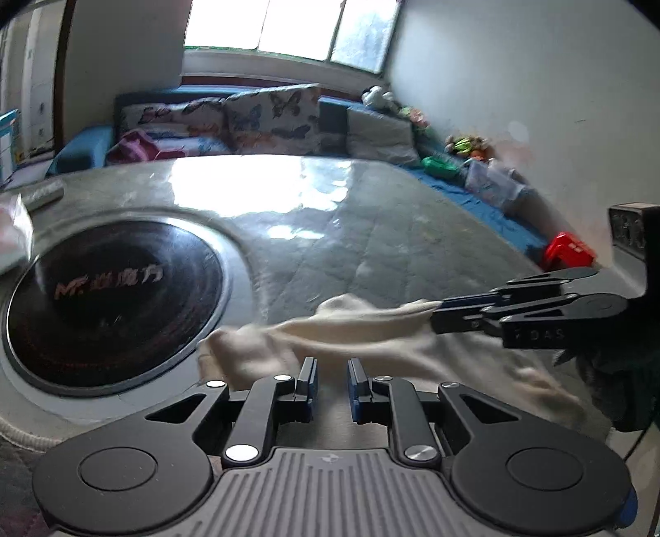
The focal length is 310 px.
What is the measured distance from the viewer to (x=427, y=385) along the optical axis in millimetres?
190

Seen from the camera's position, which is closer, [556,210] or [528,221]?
[556,210]

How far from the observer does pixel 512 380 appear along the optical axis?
0.213 meters

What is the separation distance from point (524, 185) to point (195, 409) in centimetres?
218.7

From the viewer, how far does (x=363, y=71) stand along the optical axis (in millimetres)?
2538

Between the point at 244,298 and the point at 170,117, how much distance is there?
164.4cm

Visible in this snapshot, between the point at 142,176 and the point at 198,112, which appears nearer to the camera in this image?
the point at 142,176

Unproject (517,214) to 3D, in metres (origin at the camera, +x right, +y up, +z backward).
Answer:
(1.347, 0.552, -1.878)

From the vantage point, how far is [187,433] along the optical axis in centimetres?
6.2

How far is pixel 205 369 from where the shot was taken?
15.3 cm

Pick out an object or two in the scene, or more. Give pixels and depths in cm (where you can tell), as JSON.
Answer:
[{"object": "bright window", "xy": [288, 29]}, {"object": "cream garment", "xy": [351, 335], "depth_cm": 20.3}, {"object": "red stool", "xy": [571, 250], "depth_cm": 135.6}, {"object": "dark round glass cooktop", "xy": [111, 298]}, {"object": "round table", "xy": [371, 231], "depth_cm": 39.8}]

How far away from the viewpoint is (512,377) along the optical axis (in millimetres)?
215

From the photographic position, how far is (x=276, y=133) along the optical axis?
5.506 feet

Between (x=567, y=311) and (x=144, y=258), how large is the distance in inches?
13.75

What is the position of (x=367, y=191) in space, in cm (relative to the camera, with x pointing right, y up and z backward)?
(6.3, 17.3, -51.7)

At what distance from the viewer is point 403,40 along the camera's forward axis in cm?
230.4

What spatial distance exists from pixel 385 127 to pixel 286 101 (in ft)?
2.651

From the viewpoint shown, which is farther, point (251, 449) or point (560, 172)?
point (560, 172)
